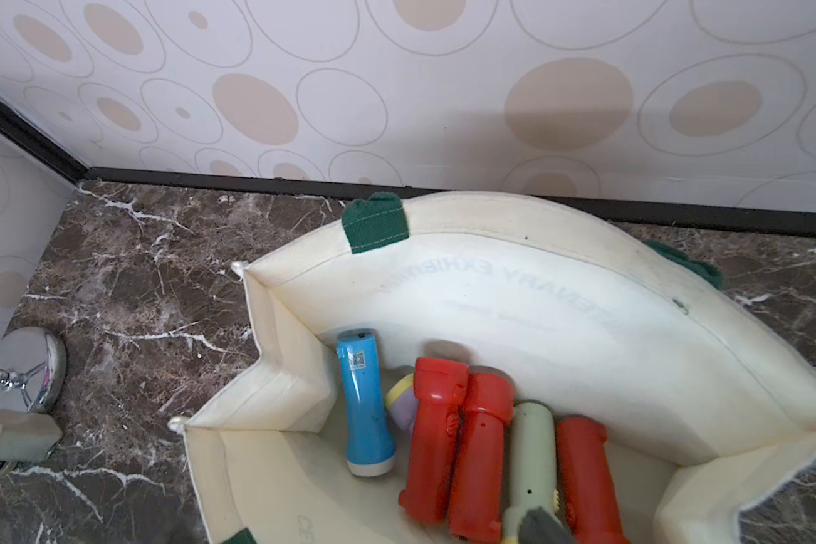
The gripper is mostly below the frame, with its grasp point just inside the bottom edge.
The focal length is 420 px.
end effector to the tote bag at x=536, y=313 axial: 18.8 centimeters
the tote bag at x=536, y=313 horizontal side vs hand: Right
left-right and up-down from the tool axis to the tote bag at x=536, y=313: Right 12.1 centimeters, down 4.9 centimeters
